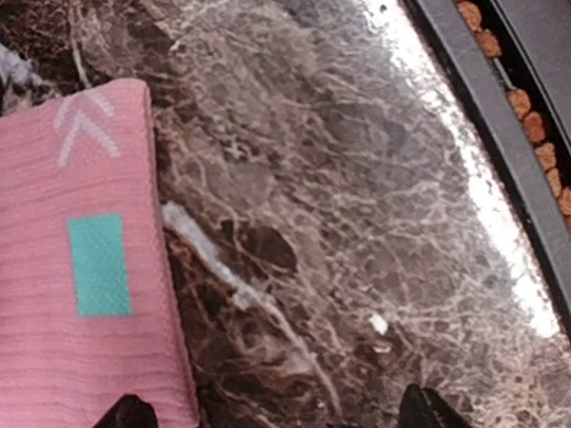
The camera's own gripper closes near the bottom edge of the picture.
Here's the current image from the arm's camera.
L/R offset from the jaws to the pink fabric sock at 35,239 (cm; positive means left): 6
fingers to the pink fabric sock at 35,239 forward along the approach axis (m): 0.03
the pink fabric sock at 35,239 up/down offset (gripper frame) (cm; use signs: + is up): 2
